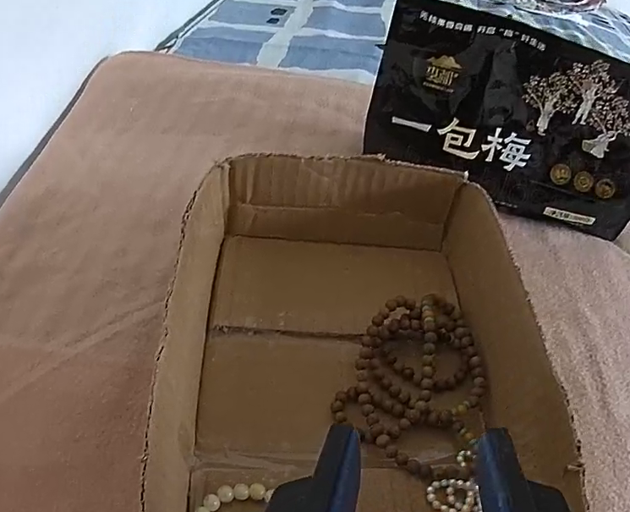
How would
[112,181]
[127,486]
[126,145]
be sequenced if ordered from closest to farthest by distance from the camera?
[127,486], [112,181], [126,145]

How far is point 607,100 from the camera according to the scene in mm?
347

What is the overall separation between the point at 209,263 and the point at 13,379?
5.46 inches

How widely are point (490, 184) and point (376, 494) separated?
0.861 ft

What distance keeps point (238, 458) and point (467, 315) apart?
162 mm

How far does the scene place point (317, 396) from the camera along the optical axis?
26.9 centimetres

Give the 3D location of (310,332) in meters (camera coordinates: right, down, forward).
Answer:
(-0.003, 0.043, 0.298)

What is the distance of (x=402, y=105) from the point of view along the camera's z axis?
37.8 centimetres

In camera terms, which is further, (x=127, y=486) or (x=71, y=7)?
(x=71, y=7)

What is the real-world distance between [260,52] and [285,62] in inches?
1.66

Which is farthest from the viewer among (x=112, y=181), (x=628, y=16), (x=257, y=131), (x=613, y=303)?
(x=628, y=16)

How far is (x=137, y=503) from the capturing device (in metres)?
0.220

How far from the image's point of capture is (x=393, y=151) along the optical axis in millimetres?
399

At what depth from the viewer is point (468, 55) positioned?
358 mm

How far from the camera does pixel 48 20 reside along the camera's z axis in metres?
0.388

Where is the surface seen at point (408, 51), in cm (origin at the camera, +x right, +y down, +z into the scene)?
(6.4, -15.4, 36.4)

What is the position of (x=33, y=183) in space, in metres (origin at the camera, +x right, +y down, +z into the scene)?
(-0.232, -0.063, 0.380)

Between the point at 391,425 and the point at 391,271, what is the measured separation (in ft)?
0.371

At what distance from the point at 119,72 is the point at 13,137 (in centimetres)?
14.7

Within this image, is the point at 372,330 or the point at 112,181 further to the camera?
the point at 112,181

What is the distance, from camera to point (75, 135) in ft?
1.406

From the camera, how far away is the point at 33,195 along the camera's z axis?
37.0 cm

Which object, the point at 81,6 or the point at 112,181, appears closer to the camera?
the point at 112,181
